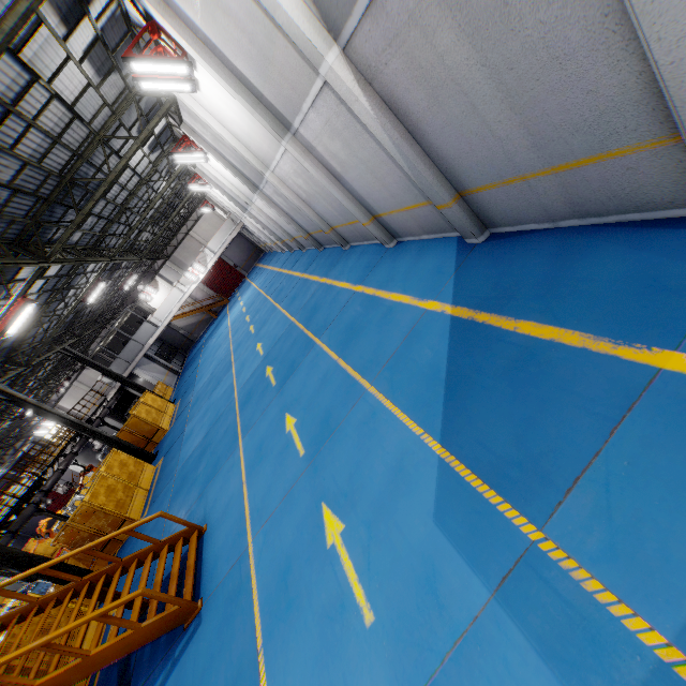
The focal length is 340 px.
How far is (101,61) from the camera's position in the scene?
9734 millimetres

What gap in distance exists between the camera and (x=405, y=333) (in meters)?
6.96

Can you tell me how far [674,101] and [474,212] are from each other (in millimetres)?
3685

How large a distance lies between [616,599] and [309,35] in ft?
24.1

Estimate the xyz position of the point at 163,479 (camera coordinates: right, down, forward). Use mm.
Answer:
(-7880, 5998, 15055)

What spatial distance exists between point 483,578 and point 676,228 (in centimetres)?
436

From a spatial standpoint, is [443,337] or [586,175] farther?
[443,337]

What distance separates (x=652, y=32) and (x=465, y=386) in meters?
3.82

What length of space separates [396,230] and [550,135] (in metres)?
5.73

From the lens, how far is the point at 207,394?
18.5 metres

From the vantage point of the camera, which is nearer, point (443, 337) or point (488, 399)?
point (488, 399)

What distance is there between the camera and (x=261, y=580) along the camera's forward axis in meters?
5.88

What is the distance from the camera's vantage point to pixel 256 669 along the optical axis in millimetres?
4809

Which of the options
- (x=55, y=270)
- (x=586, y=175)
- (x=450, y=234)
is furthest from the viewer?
(x=55, y=270)

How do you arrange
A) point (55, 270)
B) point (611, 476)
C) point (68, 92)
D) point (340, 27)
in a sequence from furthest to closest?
point (55, 270)
point (68, 92)
point (340, 27)
point (611, 476)

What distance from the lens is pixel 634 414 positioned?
3170 mm

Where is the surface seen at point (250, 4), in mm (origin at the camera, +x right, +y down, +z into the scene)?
(-1517, -5534, 5613)

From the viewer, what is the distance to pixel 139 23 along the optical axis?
29.9 ft

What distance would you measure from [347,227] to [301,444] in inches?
317

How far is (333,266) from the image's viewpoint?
46.6ft

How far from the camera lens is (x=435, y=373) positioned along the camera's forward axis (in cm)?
557

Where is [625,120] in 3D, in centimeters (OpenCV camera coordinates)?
(285, -225, 346)

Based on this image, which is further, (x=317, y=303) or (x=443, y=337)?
(x=317, y=303)
